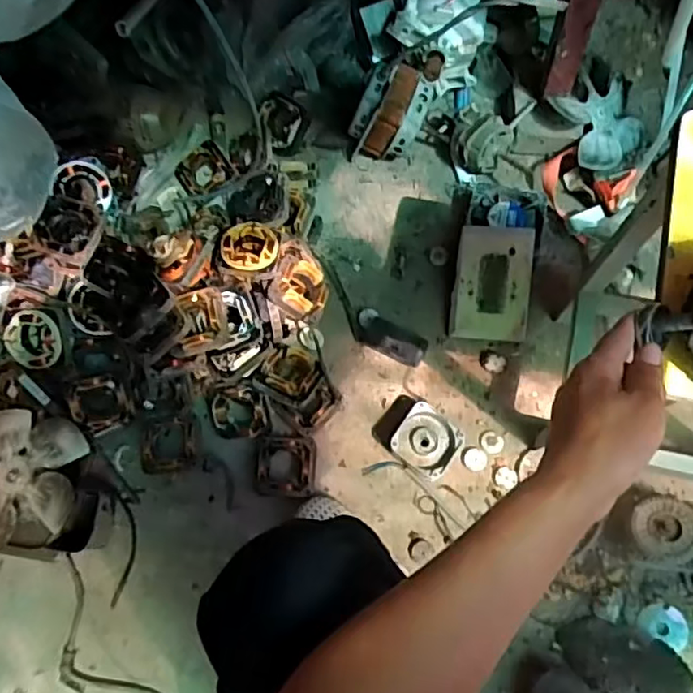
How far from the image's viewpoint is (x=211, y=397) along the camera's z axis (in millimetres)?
871

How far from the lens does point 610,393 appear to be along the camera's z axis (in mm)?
366

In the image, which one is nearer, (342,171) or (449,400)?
(449,400)

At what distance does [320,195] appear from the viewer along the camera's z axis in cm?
97.2

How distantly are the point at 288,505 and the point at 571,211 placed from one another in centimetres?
60.8

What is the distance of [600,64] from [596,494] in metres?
0.899

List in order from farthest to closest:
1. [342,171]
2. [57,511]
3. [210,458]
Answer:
[342,171], [210,458], [57,511]

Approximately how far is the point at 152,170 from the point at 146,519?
559 millimetres

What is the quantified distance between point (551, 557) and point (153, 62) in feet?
3.004

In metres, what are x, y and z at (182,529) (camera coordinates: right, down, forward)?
(-0.226, 0.251, 0.843)

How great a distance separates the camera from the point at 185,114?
39.91 inches

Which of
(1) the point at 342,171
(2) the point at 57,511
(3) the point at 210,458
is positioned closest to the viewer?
(2) the point at 57,511

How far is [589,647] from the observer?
0.760 metres

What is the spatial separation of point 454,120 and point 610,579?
69.0cm

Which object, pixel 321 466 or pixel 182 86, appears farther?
pixel 182 86

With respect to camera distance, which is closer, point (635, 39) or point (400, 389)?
point (400, 389)

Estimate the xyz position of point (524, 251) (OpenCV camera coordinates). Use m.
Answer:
(0.250, -0.133, 0.862)

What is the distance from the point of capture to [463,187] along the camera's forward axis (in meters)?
0.972

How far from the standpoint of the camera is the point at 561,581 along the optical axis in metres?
0.792

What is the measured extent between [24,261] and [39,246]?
0.375 ft

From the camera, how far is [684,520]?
74.1 cm

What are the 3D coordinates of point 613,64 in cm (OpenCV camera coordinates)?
(45.1, -47.6, 103.6)

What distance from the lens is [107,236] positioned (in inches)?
32.29
